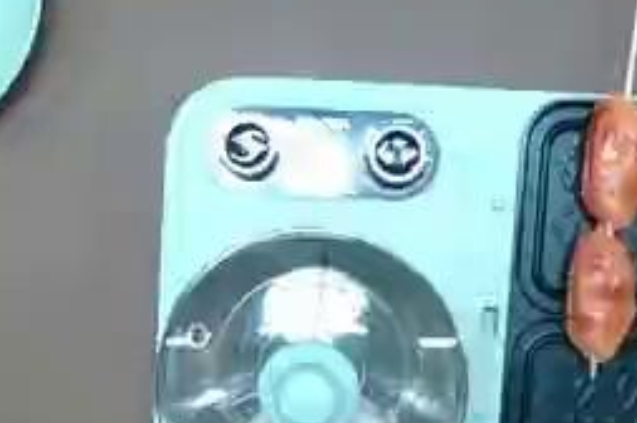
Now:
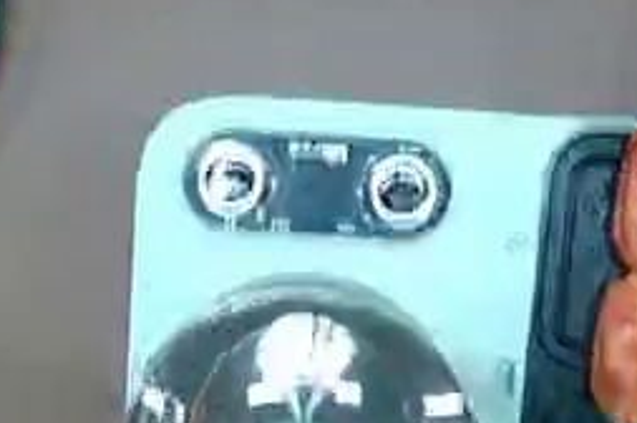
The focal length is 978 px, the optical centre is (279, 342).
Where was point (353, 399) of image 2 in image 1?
[356, 333]
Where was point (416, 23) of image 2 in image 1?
[409, 17]
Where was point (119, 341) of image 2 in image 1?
[150, 293]
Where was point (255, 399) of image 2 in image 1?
[271, 325]
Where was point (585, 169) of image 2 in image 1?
[557, 135]
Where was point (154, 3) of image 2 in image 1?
[180, 3]
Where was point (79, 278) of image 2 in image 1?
[113, 244]
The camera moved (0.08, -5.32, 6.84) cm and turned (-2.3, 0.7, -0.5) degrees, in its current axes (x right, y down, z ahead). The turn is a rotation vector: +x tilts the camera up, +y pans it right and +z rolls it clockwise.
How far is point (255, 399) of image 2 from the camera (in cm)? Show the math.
Match in image 1: (271, 325)
Lens distortion: small
Corrected for the turn = (271, 325) rotated by (2.3, -0.7, 0.5) degrees = (259, 286)
Parallax in y = 286 - 399 = -113 px
Pixels from centre = 286 - 342 = -56 px
Depth = (focal length * move down - pixels from centre * move ahead) / parallax = (978 * (-5.32) - (-56) * 6.84) / (-113) = (-5202.96 - (-383.04)) / (-113) = -4819.92 / (-113) = 42.7 cm
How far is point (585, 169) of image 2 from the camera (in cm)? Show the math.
Match in image 1: (557, 135)
Lens distortion: small
Corrected for the turn = (557, 135) rotated by (2.3, -0.7, 0.5) degrees = (549, 97)
Parallax in y = 97 - 169 = -72 px
Pixels from centre = 97 - 342 = -245 px
Depth = (focal length * move down - pixels from centre * move ahead) / parallax = (978 * (-5.32) - (-245) * 6.84) / (-72) = (-5202.96 - (-1675.8)) / (-72) = -3527.16 / (-72) = 49.0 cm
